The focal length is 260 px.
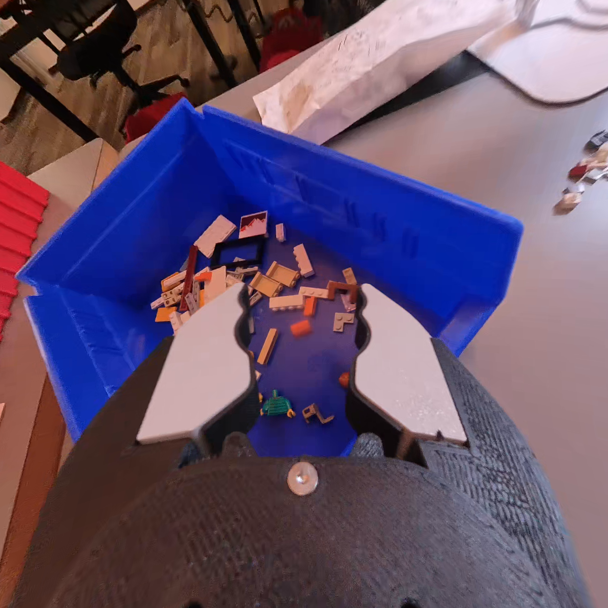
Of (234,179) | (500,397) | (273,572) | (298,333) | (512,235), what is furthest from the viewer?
(234,179)

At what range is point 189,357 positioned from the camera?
8.2 cm

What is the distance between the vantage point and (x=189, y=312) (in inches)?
10.34

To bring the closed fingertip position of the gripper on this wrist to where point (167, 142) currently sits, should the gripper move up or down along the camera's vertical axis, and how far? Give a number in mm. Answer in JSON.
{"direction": "up", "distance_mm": 139}

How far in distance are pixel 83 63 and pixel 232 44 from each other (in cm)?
113.2

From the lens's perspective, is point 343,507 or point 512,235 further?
point 512,235

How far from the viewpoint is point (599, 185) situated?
19.0 centimetres

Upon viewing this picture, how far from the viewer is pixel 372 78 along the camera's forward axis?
0.247 m

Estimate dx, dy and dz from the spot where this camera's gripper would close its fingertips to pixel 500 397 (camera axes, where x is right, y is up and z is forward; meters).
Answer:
(0.128, -0.070, 0.022)

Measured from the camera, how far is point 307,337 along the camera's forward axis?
0.220m

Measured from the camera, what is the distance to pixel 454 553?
4.1cm

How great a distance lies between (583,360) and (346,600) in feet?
0.685

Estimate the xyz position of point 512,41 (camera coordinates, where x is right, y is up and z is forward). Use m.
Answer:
(0.209, 0.262, 0.255)

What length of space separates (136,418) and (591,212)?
296 millimetres

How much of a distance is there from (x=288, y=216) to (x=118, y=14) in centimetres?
235.3

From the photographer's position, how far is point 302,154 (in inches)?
6.46

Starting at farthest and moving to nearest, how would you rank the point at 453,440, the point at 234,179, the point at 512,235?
the point at 234,179 > the point at 512,235 > the point at 453,440

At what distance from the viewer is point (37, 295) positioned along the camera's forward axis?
21.1 cm

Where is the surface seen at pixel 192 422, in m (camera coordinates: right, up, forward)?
(-0.028, -0.029, 0.063)

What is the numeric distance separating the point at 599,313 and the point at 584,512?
0.382 feet

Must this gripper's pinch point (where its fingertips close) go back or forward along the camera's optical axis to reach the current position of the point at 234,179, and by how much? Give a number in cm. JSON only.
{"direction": "forward", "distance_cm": 13.6}

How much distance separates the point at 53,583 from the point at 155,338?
253 millimetres

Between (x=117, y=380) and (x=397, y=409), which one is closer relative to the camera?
(x=397, y=409)

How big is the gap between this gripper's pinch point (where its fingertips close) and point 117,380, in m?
0.155

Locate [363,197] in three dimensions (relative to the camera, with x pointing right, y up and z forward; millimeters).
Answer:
(36, 65, 154)

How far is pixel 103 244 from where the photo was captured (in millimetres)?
242

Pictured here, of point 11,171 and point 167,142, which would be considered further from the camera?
point 11,171
